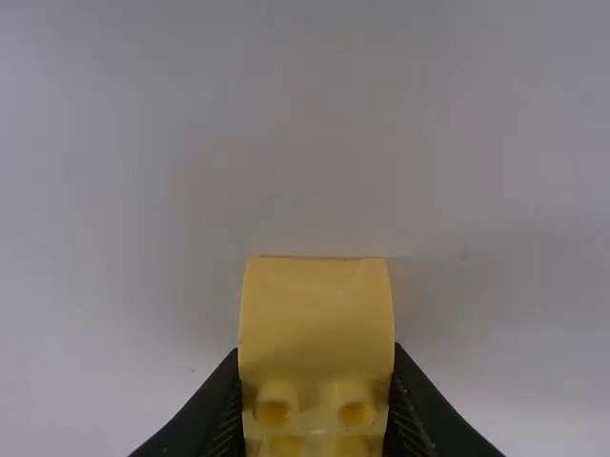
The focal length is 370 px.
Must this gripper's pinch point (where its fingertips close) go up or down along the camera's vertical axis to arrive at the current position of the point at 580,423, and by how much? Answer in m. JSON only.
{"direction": "down", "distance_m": 0.029}

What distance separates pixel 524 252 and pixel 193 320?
0.281 ft

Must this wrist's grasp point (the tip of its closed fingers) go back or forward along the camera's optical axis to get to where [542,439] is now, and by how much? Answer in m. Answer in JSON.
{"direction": "forward", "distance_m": 0.032}

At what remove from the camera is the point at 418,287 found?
0.307 feet

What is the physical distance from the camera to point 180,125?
7.3 cm

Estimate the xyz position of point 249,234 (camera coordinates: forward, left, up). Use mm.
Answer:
(86, 15, -1)

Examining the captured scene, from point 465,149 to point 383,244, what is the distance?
0.089 ft

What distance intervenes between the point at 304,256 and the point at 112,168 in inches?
1.81

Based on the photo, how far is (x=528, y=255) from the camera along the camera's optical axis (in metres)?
0.088

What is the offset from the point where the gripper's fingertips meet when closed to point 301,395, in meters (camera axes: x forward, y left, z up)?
(-0.020, 0.003, 0.001)

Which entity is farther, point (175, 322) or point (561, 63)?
point (175, 322)

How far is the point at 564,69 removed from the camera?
67 millimetres

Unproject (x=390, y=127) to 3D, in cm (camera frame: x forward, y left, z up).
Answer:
(7.3, -1.5, 2.1)

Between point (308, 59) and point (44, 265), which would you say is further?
point (44, 265)

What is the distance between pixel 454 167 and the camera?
7.7 cm

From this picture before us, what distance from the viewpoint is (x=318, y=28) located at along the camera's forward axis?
64 millimetres

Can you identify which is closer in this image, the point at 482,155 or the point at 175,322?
the point at 482,155

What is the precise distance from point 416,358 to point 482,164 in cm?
5.9

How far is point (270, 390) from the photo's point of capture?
0.239 ft

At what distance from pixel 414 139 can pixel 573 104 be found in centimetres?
3.0

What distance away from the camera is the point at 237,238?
0.087 meters

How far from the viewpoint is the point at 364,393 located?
7.4 cm

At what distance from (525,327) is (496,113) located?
0.199 ft

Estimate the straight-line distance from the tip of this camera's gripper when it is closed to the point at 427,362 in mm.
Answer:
35

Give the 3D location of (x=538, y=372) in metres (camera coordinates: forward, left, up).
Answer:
(0.110, -0.067, -0.042)
